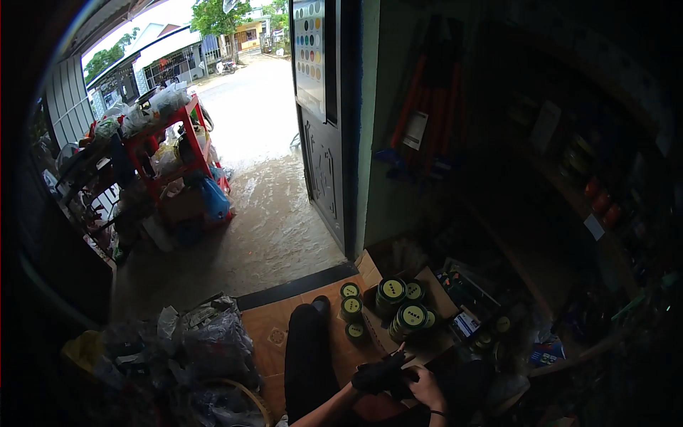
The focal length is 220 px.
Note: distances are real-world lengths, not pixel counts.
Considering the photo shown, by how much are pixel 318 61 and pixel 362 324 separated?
3.725ft

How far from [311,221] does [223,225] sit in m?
0.662

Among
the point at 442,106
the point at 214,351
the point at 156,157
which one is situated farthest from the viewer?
the point at 156,157

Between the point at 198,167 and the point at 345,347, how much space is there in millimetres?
1360

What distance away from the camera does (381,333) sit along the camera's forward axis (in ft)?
2.646

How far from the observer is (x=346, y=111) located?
654 millimetres

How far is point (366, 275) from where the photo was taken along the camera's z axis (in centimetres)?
105.8

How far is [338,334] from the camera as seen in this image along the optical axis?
983 mm

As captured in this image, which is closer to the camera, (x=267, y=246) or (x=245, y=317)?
(x=245, y=317)

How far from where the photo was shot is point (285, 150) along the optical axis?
2171mm

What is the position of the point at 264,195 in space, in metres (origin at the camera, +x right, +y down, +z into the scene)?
(-0.741, -0.201, 1.716)

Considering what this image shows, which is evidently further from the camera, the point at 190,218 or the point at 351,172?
the point at 190,218

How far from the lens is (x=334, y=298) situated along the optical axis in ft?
3.725

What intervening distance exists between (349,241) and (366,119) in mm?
709

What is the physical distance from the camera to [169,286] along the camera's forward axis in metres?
1.168

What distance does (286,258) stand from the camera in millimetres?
1331

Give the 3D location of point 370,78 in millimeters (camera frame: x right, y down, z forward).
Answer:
(47, -382, 502)

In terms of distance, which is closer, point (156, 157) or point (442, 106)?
point (442, 106)

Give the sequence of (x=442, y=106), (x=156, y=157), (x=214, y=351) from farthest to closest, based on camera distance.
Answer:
(x=156, y=157)
(x=214, y=351)
(x=442, y=106)

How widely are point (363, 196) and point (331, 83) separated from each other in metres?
0.438

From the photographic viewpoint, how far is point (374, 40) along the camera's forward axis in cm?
41.0

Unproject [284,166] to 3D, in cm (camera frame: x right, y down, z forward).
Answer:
(-65.5, -49.7, 196.7)

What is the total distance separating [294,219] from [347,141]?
929 millimetres
